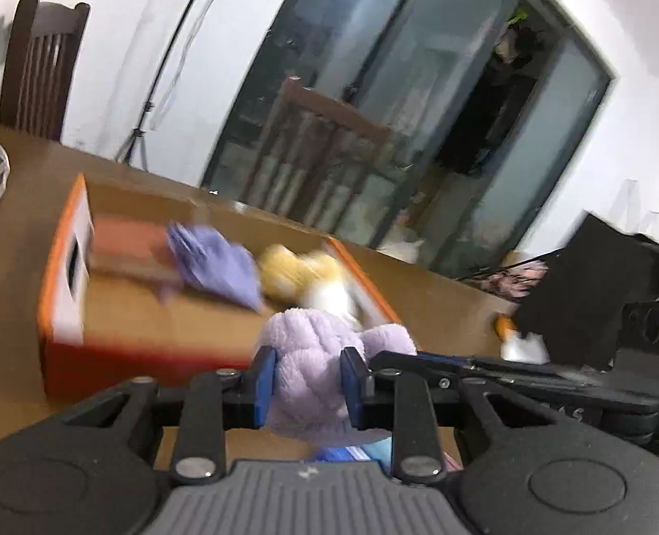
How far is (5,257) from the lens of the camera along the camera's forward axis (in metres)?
0.267

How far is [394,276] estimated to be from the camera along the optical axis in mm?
705

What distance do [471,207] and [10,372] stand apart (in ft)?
8.834

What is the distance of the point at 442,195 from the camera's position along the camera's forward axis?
3.203 metres

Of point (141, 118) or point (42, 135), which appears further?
point (141, 118)

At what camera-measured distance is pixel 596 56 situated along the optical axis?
1978 millimetres

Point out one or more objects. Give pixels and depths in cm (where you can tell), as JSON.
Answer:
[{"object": "cardboard box", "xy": [147, 309], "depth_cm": 32.4}, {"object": "glass door", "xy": [415, 87]}]

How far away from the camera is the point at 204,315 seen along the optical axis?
36.1cm

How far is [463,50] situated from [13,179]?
2295 millimetres

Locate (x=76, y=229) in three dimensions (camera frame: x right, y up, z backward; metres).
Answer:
(-0.218, 0.032, -0.279)

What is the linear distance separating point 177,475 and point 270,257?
38.8 centimetres

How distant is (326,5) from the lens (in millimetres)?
1644

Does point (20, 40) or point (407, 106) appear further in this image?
point (407, 106)

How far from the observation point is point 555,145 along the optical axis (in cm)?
238.1

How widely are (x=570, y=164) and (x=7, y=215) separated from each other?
314.0 cm

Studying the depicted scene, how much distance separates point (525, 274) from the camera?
2.141 m

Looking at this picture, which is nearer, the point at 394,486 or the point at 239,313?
the point at 394,486

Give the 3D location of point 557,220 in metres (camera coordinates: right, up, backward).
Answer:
(1.759, 0.350, -2.579)
